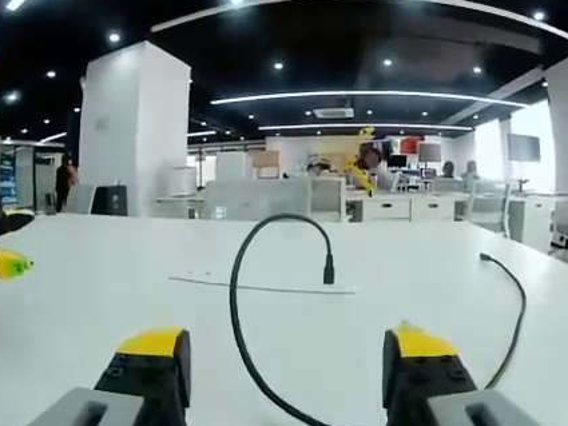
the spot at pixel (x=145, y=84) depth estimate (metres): 2.56
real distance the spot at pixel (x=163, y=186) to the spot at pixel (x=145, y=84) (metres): 1.19
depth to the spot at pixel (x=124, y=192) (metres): 2.55
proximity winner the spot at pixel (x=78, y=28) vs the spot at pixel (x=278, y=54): spot at pixel (x=78, y=28)
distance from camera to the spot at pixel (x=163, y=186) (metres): 3.09
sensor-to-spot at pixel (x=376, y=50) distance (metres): 3.46
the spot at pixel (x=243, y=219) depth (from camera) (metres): 1.11
